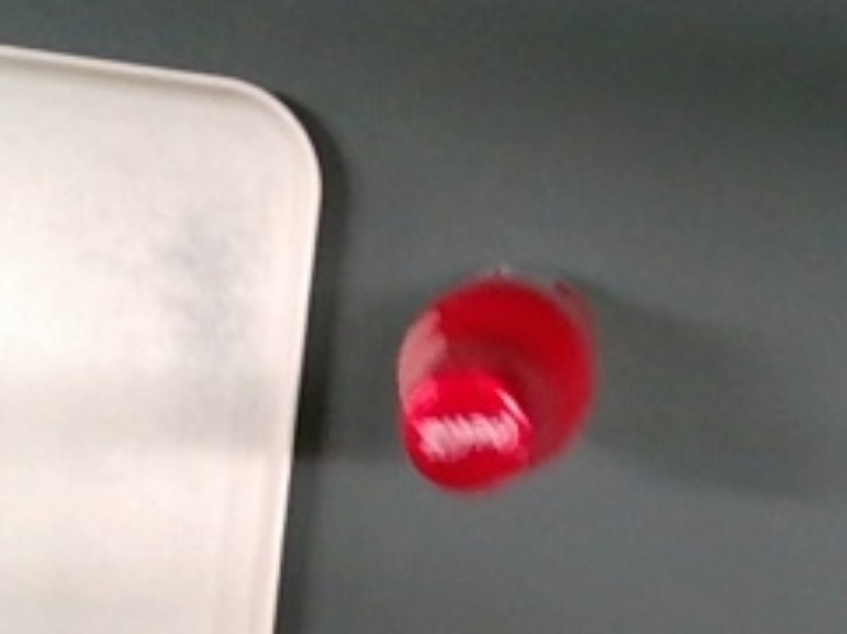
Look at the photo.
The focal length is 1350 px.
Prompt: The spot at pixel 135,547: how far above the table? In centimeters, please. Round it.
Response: 0

